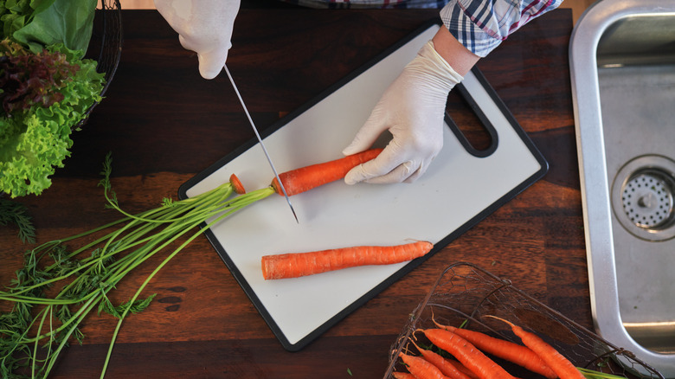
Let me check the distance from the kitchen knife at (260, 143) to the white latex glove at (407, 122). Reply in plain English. Around 160 millimetres.
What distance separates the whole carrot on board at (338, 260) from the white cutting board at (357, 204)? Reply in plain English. Around 69 millimetres, point to point.
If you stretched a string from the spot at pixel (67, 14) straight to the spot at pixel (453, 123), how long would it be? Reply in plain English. Just about 419 millimetres.
